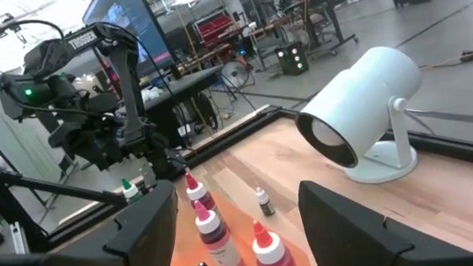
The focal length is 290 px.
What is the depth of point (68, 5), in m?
3.92
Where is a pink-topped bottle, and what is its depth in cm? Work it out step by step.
Pixel: (275, 260)
Opposite edges: (256, 261), (284, 246)
Apparent span = sqrt((284 - 256)^2 + (261 - 246)^2) = 32 px
Physical span: about 3.0 cm
Distance from the camera = focal length * physical span / apparent span = 290 * 3.0 / 32 = 27.2 cm
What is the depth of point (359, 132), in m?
0.38
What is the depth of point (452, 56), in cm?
252.8
